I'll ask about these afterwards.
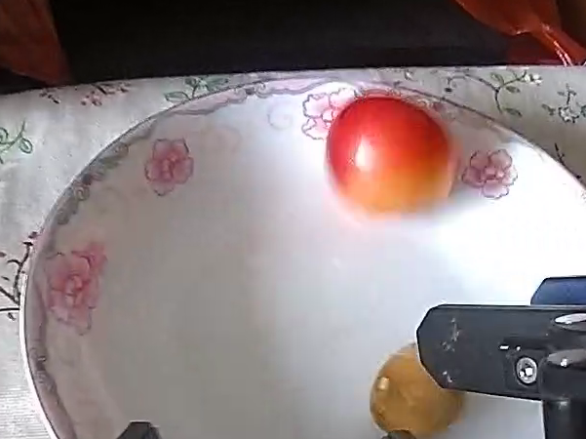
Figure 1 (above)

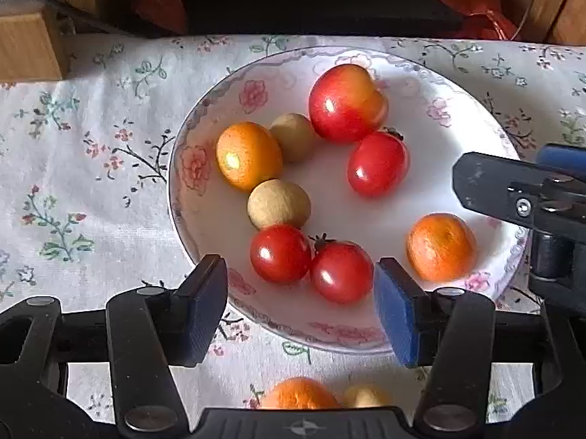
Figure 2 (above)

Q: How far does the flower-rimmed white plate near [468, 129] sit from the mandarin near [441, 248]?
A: About 3.5 inches.
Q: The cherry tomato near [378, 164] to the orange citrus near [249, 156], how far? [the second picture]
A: About 2.6 inches.
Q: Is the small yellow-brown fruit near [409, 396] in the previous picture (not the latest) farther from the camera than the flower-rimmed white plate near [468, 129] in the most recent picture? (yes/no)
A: No.
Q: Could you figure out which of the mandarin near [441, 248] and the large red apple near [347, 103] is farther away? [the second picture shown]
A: The large red apple.
